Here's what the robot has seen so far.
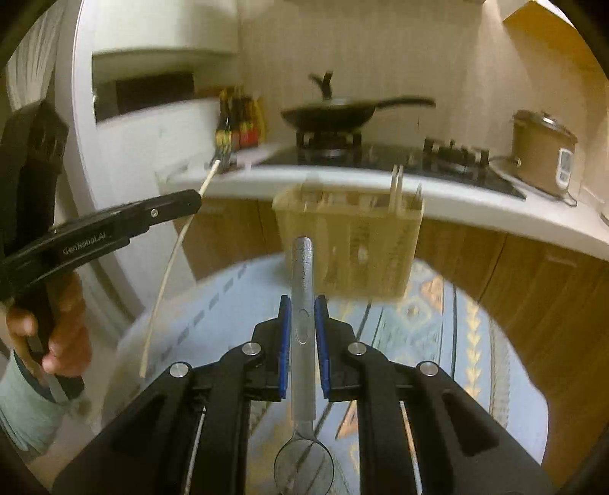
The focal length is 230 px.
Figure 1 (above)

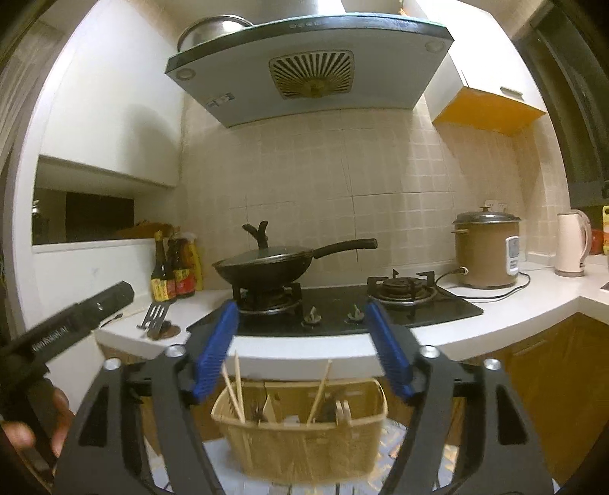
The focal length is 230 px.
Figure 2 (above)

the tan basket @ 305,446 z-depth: 0.181 metres.
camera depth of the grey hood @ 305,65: 0.619 metres.
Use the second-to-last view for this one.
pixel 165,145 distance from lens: 0.653 metres.
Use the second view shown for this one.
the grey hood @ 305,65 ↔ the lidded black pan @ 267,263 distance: 0.665 metres.
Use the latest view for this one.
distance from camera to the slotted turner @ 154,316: 0.463 metres.
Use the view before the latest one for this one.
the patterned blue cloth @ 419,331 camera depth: 0.270 metres.
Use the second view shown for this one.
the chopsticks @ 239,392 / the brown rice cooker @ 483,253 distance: 0.741 metres.
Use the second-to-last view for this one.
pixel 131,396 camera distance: 0.208 metres.
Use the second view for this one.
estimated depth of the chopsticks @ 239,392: 0.245 metres.
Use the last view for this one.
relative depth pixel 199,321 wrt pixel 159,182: -0.309 metres.
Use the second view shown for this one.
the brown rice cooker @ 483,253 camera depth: 0.575 metres.
